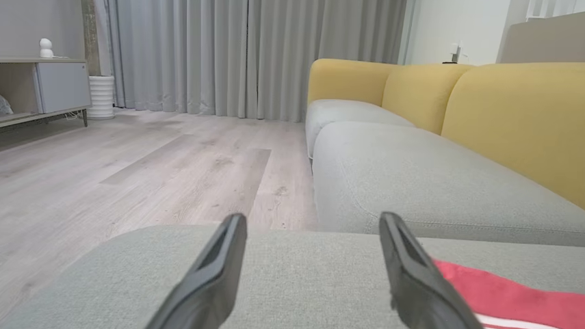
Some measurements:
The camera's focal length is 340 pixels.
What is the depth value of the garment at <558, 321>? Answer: 24.0 centimetres
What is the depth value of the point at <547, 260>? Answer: 38.9 centimetres
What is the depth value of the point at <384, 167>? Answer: 82.1 centimetres
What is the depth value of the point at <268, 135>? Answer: 295.3 centimetres
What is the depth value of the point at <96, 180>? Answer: 159.7 centimetres
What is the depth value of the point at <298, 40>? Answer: 357.1 centimetres
